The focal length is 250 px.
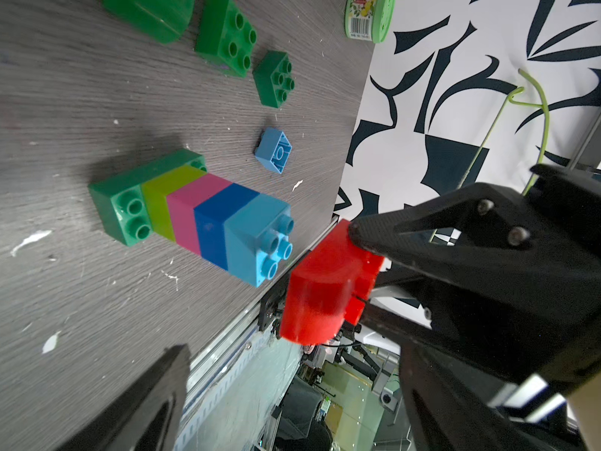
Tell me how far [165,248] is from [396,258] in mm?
166

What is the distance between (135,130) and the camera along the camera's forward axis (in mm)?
139

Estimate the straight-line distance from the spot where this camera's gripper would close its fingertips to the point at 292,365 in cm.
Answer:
87.2

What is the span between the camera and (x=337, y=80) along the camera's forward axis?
0.406m

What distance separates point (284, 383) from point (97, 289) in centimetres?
84.5

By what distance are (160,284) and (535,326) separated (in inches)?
8.81

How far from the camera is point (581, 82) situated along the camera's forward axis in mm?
497

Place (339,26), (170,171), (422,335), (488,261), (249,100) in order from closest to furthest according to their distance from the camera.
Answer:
1. (488,261)
2. (422,335)
3. (170,171)
4. (249,100)
5. (339,26)

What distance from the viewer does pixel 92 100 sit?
0.377 ft

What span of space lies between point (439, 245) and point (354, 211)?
0.648 metres

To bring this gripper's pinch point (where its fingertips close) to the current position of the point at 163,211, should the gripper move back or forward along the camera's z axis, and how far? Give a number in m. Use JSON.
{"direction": "forward", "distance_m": 0.037}

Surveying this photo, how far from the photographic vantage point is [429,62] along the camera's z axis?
0.574m

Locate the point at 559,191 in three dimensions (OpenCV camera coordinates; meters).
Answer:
(0.112, -0.014, 0.113)

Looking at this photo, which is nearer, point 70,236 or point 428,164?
point 70,236

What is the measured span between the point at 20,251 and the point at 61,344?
0.062 m

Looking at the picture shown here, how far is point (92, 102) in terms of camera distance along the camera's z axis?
4.55 inches

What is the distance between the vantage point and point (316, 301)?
88 millimetres

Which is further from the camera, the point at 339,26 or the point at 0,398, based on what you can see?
the point at 339,26

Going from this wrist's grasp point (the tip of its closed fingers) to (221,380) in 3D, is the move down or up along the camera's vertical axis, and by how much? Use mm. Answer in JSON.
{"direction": "down", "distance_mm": 153}

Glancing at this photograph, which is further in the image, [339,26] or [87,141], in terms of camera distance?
[339,26]

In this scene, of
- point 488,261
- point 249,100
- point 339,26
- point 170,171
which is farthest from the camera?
point 339,26

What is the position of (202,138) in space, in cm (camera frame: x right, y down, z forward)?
(-7.4, -6.1, 18.5)

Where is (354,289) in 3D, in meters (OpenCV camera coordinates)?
(0.021, 0.023, 0.099)

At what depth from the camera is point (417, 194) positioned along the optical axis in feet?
2.160

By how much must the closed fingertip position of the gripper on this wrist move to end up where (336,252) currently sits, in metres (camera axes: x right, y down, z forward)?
(0.017, -0.038, 0.003)

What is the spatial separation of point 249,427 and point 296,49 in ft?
2.382

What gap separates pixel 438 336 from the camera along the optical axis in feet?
0.378
